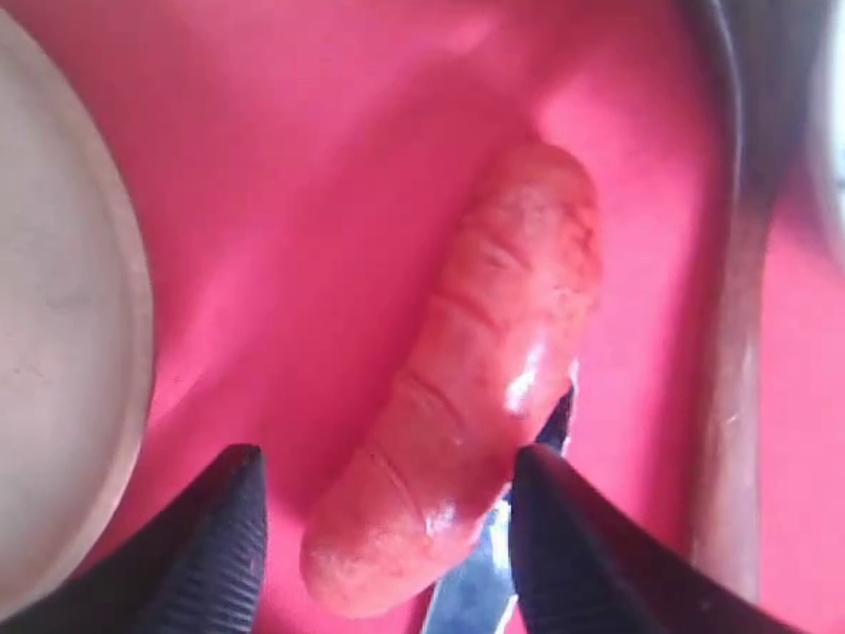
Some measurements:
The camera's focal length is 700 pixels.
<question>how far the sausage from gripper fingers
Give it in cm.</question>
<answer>2.4</answer>
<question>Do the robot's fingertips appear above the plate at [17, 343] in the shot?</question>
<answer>no</answer>
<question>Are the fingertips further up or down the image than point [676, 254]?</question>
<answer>down</answer>
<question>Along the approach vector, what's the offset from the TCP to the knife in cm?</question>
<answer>1.5</answer>
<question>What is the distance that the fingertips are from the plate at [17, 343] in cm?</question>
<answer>8.3</answer>
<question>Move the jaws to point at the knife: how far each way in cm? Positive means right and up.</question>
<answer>1.5, -4.2</answer>
